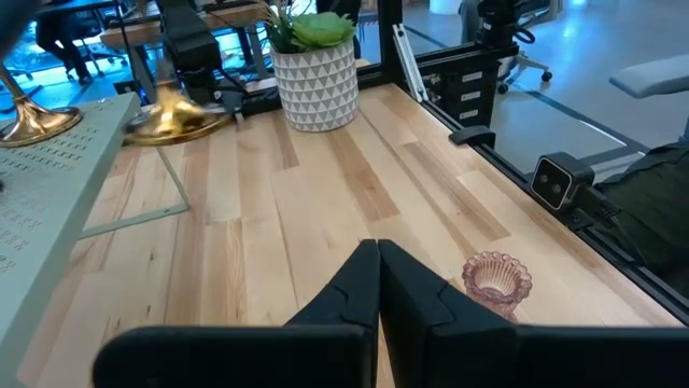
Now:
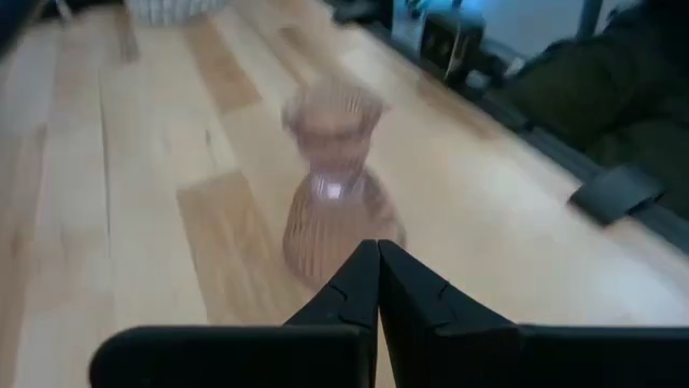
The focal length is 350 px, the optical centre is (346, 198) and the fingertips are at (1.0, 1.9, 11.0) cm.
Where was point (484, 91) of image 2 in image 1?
[592, 226]
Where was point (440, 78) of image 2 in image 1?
[549, 209]
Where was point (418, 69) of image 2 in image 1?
[529, 197]
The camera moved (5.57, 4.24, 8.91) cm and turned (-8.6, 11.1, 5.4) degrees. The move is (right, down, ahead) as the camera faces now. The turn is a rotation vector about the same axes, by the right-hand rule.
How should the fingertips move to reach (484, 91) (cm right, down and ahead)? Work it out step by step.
Match in image 1: (592, 226)
Lens distortion: small
With the camera's turn undone = (592, 226) rotated by (8.6, -11.1, -5.4) degrees = (502, 155)
Parallax in y = 155 − 91 = 64 px
Pixels from centre = 155 − 198 = -43 px
Depth = (focal length × move down − pixels from centre × move ahead) / parallax = (350 × 4.24 − (-43) × 8.91) / 64 = (1484 − (-383.13)) / 64 = 1867.13 / 64 = 29.2 cm
Right of the camera ≈ 11.6 cm
Down from the camera ≈ -9.0 cm
Offset = (right, down, depth) − fingertips = (11.6, -9.0, 29.2) − (1.0, 1.9, 11.0) = (10.6, -10.9, 18.2) cm
Between the fingers? no
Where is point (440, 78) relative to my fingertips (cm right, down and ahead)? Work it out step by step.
Match in image 1: (549, 209)
Lens distortion: small
With the camera's turn undone = (549, 209) rotated by (8.6, -11.1, -5.4) degrees = (466, 143)
Parallax in y = 143 − 78 = 65 px
Pixels from centre = 143 − 198 = -55 px
Depth = (focal length × move down − pixels from centre × move ahead) / parallax = (350 × 4.24 − (-55) × 8.91) / 65 = (1484 − (-490.05)) / 65 = 1974.05 / 65 = 30.4 cm
Right of the camera = (x − centre x) × depth / focal length = (440 − 346) × 30.4 / 350 = 8.2 cm
Down from the camera = (y − centre y) × depth / focal length = (78 − 198) × 30.4 / 350 = -10.4 cm
Offset = (right, down, depth) − fingertips = (8.2, -10.4, 30.4) − (1.0, 1.9, 11.0) = (7.2, -12.3, 19.4) cm
Between the fingers? no
